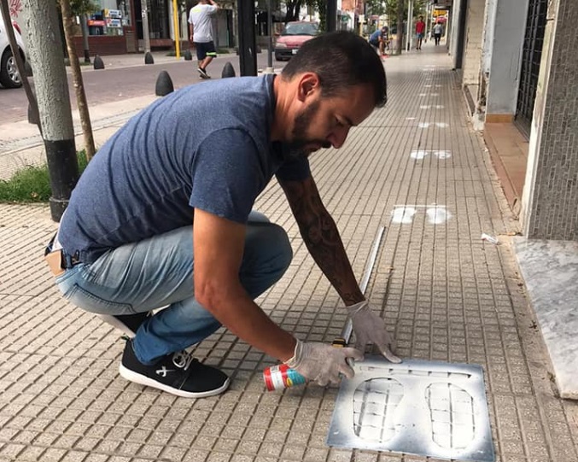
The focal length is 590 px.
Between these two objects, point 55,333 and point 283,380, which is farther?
point 55,333

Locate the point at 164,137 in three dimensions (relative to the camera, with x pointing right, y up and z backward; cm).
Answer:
(-38, 29, -183)

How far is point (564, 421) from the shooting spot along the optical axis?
201cm

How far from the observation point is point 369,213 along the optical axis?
4.21 metres

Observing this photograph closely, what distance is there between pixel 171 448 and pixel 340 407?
60cm

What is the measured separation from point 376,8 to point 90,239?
6427cm

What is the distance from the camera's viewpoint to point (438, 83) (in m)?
13.6

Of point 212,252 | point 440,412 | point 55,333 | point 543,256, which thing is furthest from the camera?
point 543,256

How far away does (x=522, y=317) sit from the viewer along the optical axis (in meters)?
2.70

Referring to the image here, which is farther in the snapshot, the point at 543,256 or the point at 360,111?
the point at 543,256

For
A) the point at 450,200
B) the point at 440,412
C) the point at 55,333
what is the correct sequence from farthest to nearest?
the point at 450,200 > the point at 55,333 > the point at 440,412

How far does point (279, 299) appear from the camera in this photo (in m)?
2.96

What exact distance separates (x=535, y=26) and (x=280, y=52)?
1714 cm

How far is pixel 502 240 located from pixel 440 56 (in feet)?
80.1

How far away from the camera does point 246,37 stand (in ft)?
18.1

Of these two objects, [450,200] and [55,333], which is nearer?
[55,333]

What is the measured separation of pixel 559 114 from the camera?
3225mm

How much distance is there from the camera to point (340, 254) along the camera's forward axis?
240 cm

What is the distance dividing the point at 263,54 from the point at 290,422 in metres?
29.2

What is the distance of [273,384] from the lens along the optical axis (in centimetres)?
213

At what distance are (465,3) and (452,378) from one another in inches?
580

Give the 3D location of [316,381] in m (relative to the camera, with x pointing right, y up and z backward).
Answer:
(0.09, -0.52, -2.04)

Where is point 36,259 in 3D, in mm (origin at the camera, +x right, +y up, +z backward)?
(-1512, -169, -3537)
